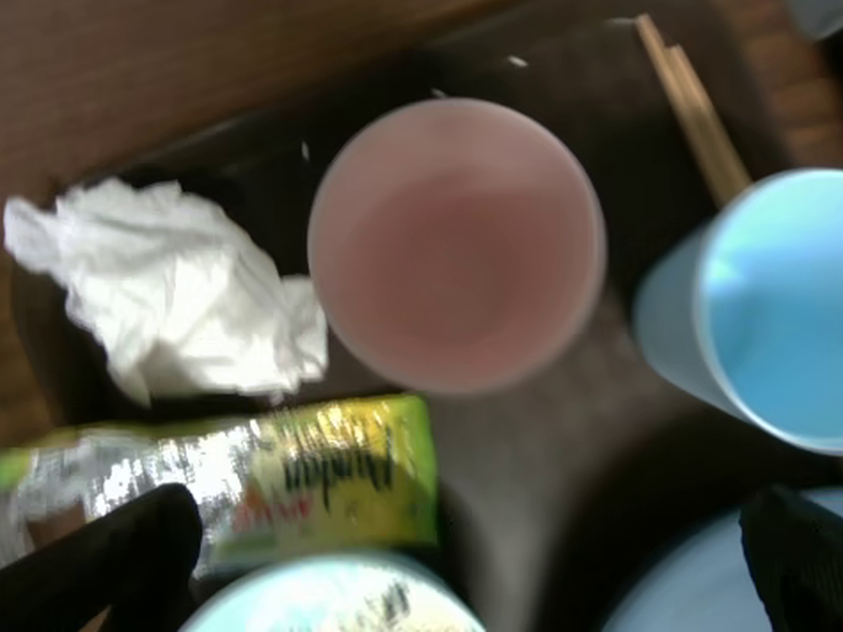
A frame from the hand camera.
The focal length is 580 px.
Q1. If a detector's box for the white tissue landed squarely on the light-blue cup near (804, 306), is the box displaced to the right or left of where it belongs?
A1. Right

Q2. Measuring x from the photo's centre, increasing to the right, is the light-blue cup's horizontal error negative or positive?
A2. Positive

